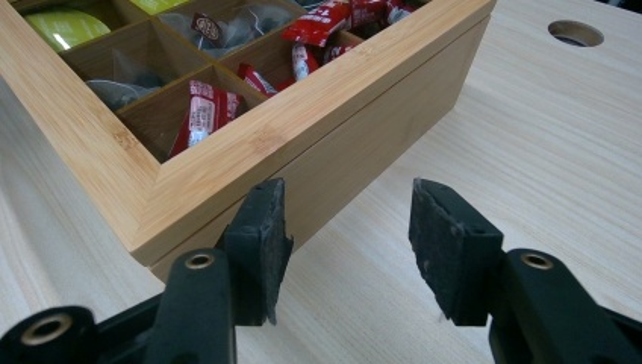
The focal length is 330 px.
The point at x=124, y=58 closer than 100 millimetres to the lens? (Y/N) N.
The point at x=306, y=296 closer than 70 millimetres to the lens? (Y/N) N.
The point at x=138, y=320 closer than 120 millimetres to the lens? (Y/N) Y.
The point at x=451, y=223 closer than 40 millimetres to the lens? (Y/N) N.
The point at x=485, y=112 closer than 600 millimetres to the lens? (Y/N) Y.
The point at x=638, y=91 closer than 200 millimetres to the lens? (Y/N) N.
